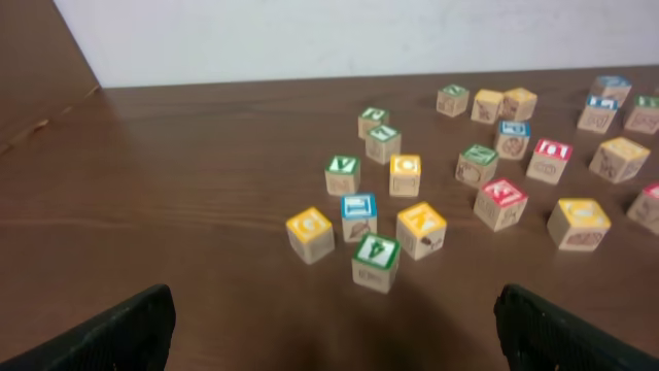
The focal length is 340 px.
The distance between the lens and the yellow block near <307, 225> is 28.3 centimetres.
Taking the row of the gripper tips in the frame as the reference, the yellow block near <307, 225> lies above it.
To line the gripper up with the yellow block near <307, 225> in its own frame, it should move 2.0 centimetres left and 8.2 centimetres down.
